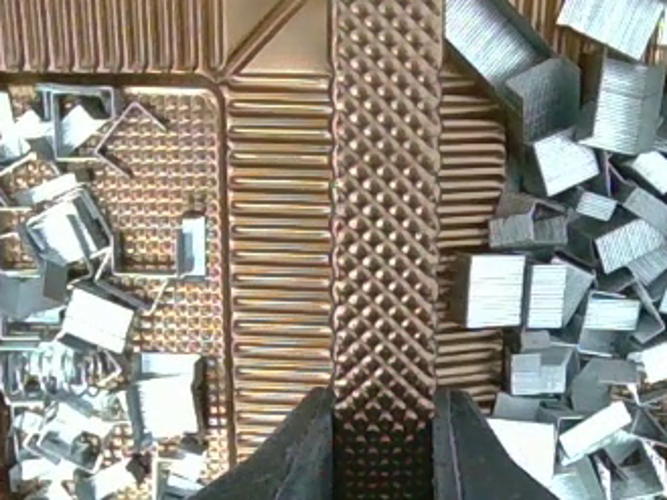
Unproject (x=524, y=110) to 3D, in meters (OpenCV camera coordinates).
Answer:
(0.036, -0.026, 0.165)

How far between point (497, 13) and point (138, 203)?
0.077 m

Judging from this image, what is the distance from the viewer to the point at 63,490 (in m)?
0.182

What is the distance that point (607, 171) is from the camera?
168 mm

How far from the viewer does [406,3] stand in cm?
12.7

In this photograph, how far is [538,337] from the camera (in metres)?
0.173

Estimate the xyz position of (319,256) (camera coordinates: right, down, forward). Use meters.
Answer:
(-0.002, 0.001, 0.174)

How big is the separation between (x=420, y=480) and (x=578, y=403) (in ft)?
0.193

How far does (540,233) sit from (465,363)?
0.098 feet

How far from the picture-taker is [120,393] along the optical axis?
0.179 metres

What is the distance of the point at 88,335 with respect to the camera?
0.176 meters

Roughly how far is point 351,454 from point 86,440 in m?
0.073

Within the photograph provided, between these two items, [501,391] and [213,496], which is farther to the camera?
[501,391]

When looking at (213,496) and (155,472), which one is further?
(155,472)

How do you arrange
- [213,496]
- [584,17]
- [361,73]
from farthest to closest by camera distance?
[584,17], [361,73], [213,496]

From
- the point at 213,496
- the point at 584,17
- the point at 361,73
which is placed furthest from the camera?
the point at 584,17

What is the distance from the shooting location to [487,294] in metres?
0.169

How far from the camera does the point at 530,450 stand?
17.4 cm

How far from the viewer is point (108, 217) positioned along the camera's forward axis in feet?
0.574

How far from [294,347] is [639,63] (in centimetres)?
8.6

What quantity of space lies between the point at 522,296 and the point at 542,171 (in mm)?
25

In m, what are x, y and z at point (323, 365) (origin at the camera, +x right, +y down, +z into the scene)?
(-0.002, 0.023, 0.176)

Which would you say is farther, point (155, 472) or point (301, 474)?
point (155, 472)
